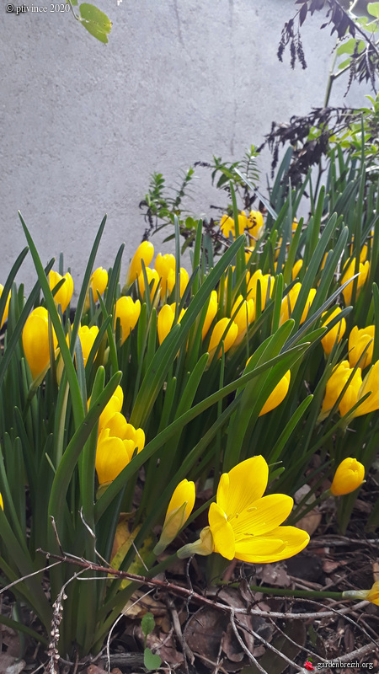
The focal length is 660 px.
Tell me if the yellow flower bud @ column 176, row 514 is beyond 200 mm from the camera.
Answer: yes
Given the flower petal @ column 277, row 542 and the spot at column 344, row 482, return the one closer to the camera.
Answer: The flower petal @ column 277, row 542 is closer.
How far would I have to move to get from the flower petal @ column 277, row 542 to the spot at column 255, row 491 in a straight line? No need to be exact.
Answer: 33 mm or so.
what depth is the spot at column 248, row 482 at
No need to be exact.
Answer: The camera is 345 mm from the spot at column 248, row 482.
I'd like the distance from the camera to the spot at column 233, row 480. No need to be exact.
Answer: It's 345 mm away.
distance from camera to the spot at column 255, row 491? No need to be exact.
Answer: Roughly 346 mm.
